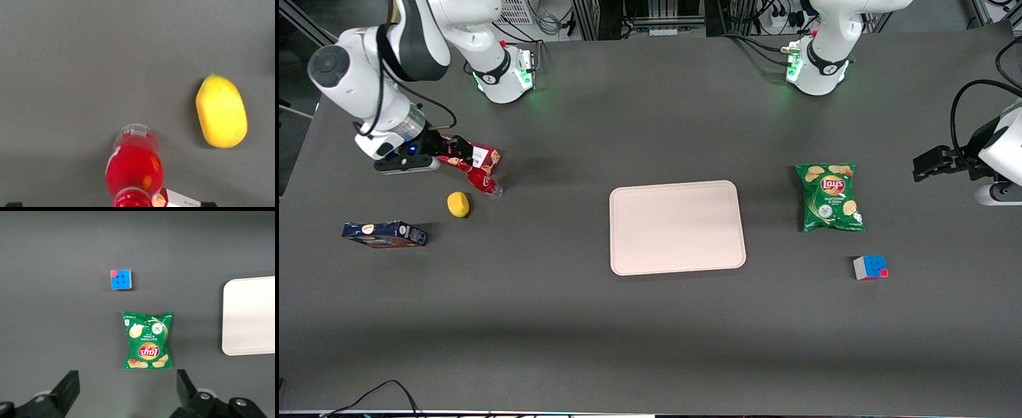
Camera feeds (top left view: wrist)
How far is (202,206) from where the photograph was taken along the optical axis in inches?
5.26

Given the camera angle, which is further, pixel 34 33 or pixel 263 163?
pixel 263 163

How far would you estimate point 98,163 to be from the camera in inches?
14.91

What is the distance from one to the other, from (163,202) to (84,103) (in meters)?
0.150

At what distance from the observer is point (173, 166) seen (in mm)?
382

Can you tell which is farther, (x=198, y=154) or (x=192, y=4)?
(x=198, y=154)

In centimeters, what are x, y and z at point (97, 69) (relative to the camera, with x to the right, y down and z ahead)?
(-4.8, -4.1, 36.3)

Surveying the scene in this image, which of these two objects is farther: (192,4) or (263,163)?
(263,163)

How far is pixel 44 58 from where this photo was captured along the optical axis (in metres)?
0.360

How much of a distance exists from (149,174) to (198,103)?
0.418 feet

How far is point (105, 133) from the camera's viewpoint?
37.4 cm

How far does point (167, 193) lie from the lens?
0.370 m

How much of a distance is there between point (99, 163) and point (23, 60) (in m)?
0.157

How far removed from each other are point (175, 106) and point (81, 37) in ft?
0.465

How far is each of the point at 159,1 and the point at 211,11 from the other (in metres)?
0.062

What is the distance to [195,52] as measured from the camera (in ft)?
1.191

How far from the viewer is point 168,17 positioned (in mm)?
356

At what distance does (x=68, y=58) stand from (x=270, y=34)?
244 millimetres

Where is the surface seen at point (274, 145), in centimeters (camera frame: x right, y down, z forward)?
(17.2, 5.3, 38.2)

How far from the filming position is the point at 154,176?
10.10 inches

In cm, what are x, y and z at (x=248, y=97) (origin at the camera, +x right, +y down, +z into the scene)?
(13.6, -0.7, 37.3)
